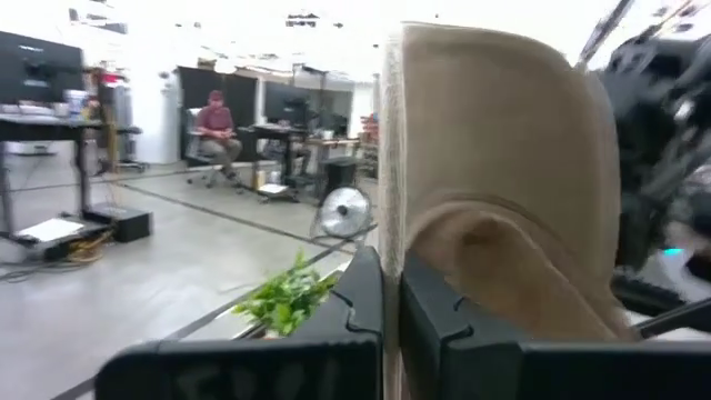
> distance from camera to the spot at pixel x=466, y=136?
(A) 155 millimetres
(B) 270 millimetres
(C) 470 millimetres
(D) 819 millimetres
A
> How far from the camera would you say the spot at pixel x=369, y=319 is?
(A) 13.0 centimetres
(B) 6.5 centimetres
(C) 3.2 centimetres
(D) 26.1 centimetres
B
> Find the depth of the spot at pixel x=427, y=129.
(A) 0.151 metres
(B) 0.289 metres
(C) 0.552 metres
A
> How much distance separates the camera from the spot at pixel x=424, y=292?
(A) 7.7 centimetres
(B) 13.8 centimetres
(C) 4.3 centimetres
A
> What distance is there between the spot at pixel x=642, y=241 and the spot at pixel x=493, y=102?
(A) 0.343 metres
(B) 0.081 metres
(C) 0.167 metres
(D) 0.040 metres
C
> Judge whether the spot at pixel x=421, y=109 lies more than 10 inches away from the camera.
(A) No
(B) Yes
A
